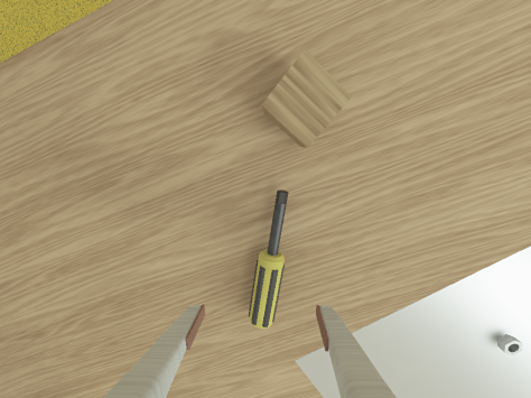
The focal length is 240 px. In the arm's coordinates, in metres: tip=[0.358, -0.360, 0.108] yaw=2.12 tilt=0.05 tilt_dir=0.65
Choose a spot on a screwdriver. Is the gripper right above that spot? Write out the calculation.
Screwdriver: at (269, 271)
Going straight down, the gripper lands at: (264, 256)
Gap right in the image ≈ 0.004 m
Gap up in the image ≈ -0.012 m
Image right, in the arm's axes = (cos(yaw), sin(yaw)) = (cos(2.12), sin(2.12)) = (-0.522, 0.853)
Image up, in the arm's axes = (-sin(yaw), cos(yaw)) = (-0.853, -0.522)
Move = gap right × image right + gap up × image up = 0.004 × (-0.522, 0.853) + (-0.012) × (-0.853, -0.522) = (0.008, 0.010) m
Goal = tip + move = (0.358, -0.360) + (0.008, 0.010) = (0.366, -0.350) m
Length of the move = √(0.008² + 0.010²) = 0.013 m
Lined up (within 0.02 m)? 0.013 < 0.02, so yes
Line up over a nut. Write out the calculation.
Nut: at (510, 344)
Going straight down, the gripper lands at: (264, 256)
Gap right in the image ≈ 0.238 m
Gap up in the image ≈ -0.101 m
Image right, in the arm's axes = (cos(yaw), sin(yaw)) = (cos(2.12), sin(2.12)) = (-0.522, 0.853)
Image up, in the arm's axes = (-sin(yaw), cos(yaw)) = (-0.853, -0.522)
Move = gap right × image right + gap up × image up = 0.238 × (-0.522, 0.853) + (-0.101) × (-0.853, -0.522) = (-0.038, 0.256) m
Goal = tip + move = (0.358, -0.360) + (-0.038, 0.256) = (0.320, -0.104) m
Length of the move = √((-0.038)² + 0.256²) = 0.259 m
Lined up to begin with (within 0.02 m)? 0.259 ≥ 0.02, so no
